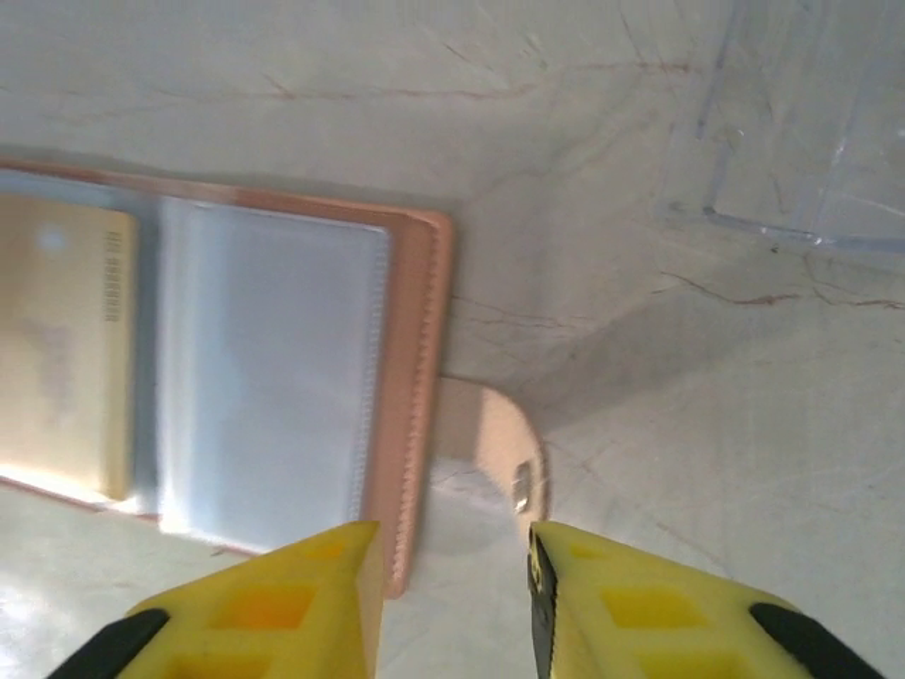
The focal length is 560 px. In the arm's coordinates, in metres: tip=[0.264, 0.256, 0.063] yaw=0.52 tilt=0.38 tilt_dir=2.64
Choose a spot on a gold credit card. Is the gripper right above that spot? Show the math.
Gold credit card: at (67, 255)
Where the gripper would land: (495, 449)
Gap right in the picture ≈ -0.123 m
Gap up in the picture ≈ 0.052 m
Picture right, in the arm's axes = (cos(yaw), sin(yaw)) = (cos(0.52), sin(0.52)) = (0.868, 0.497)
Picture up, in the arm's axes = (-sin(yaw), cos(yaw)) = (-0.497, 0.868)
Move = gap right × picture right + gap up × picture up = -0.123 × (0.868, 0.497) + 0.052 × (-0.497, 0.868) = (-0.133, -0.016) m
Goal = tip + move = (0.264, 0.256) + (-0.133, -0.016) = (0.131, 0.240) m
Length of the move = √((-0.133)² + (-0.016)²) = 0.134 m
Lined up (within 0.02 m)? 0.134 ≥ 0.02, so no
